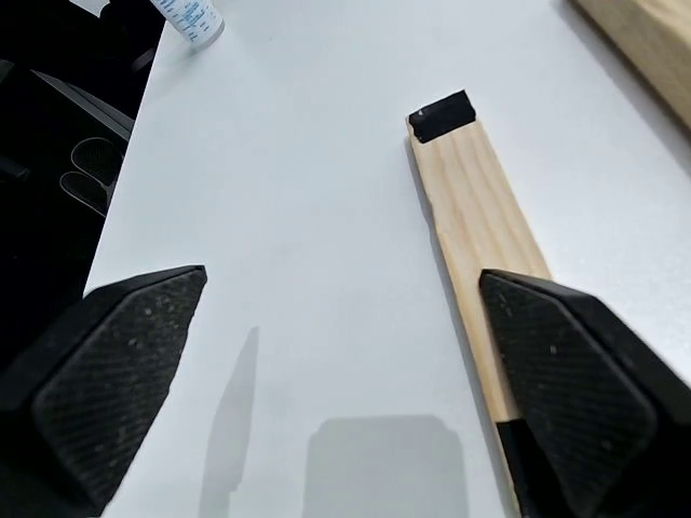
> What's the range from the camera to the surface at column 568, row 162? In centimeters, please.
Approximately 11.3 cm.
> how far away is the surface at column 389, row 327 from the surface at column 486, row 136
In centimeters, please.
They're about 8.0 cm apart.
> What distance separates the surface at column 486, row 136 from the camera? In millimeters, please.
About 122 mm.
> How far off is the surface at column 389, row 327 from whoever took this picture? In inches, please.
Maybe 4.6 in.
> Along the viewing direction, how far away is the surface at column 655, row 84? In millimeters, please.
The camera is 107 mm from the surface at column 655, row 84.
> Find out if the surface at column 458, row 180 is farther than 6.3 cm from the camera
Yes
